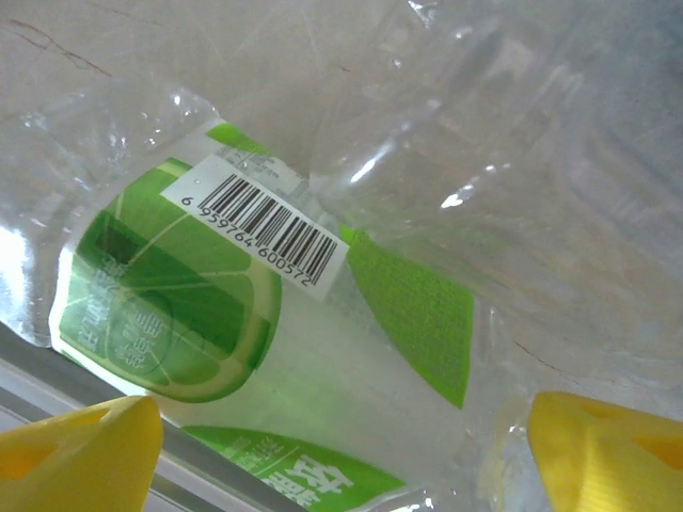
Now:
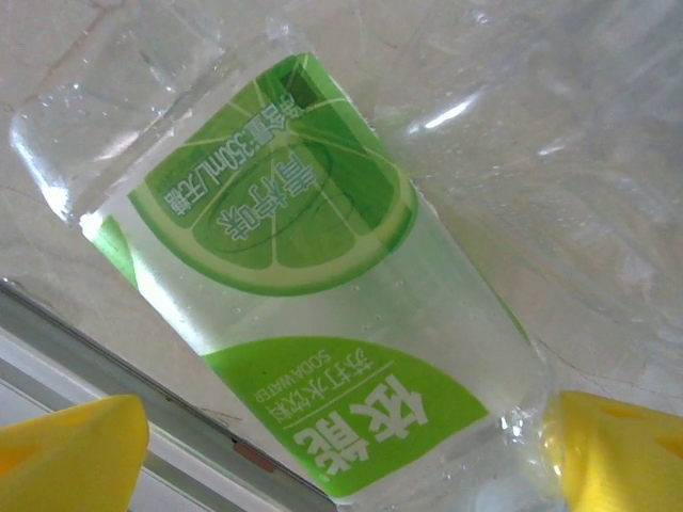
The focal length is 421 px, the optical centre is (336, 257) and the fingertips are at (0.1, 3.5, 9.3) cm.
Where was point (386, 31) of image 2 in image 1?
[341, 58]
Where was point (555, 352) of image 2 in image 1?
[536, 356]
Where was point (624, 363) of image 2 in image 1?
[602, 365]
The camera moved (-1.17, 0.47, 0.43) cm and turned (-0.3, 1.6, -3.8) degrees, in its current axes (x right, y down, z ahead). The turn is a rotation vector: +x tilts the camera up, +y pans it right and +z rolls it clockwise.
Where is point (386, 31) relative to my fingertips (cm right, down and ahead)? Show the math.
In image 1: (341, 58)
Lens distortion: small
Without the rotation = (341, 58) rotated by (0.3, -1.6, 3.8) degrees = (343, 56)
Shift in x = 343 - 386 = -43 px
Pixels from centre = 343 - 336 = 7 px
Depth = (focal length · move right - pixels from centre · move ahead) / shift = (421 · (-1.17) - 7 · 0.43) / (-43) = (-492.57 - 3.01) / (-43) = -495.58 / (-43) = 11.5 cm
Right of the camera = (x - centre x) · depth / focal length = (386 - 336) · 11.5 / 421 = 1.4 cm
Down from the camera = (y - centre y) · depth / focal length = (31 - 257) · 11.5 / 421 = -6.2 cm
From the fingertips = (right, down, depth) - fingertips = (1.4, -6.2, 11.5) - (0.1, 3.5, 9.3) = (1.3, -9.7, 2.2) cm
If I closed now, would that point be between the fingertips? no
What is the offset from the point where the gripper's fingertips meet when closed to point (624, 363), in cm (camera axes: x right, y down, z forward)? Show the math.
In image 1: (602, 365)
Lens distortion: small
Without the rotation = (602, 365) rotated by (0.3, -1.6, 3.8) degrees = (578, 378)
Shift in x = 578 - 624 = -46 px
Pixels from centre = 578 - 336 = 242 px
Depth = (focal length · move right - pixels from centre · move ahead) / shift = (421 · (-1.17) - 242 · 0.43) / (-46) = (-492.57 - 104.06) / (-46) = -596.63 / (-46) = 13.0 cm
Right of the camera = (x - centre x) · depth / focal length = (624 - 336) · 13.0 / 421 = 8.9 cm
Down from the camera = (y - centre y) · depth / focal length = (363 - 257) · 13.0 / 421 = 3.3 cm
From the fingertips = (right, down, depth) - fingertips = (8.9, 3.3, 13.0) - (0.1, 3.5, 9.3) = (8.8, -0.2, 3.7) cm
If I closed now, would that point be between the fingertips? no
